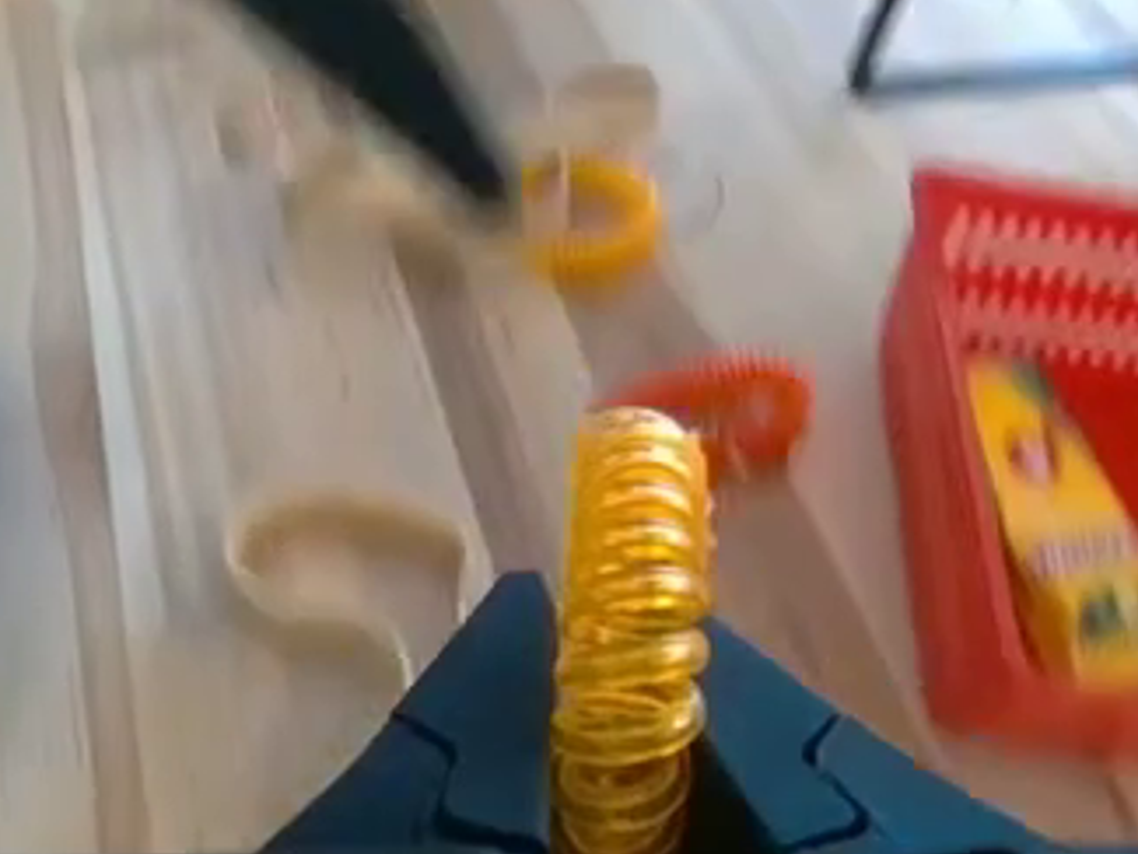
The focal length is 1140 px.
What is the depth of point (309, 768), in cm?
24.7
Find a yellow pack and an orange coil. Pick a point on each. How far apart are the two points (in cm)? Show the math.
Yellow pack: at (1115, 631), depth ~ 27.0 cm
Orange coil: at (733, 397), depth ~ 31.5 cm
Difference in the image plane ~ 10.0 cm
Depth difference = 31.5 - 27.0 = 4.5 cm
Distance = sqrt(difference in the image plane**2 + depth difference**2) = sqrt(10.0**2 + 4.5**2) = 11.0 cm
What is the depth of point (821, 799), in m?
0.06
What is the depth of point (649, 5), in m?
0.44
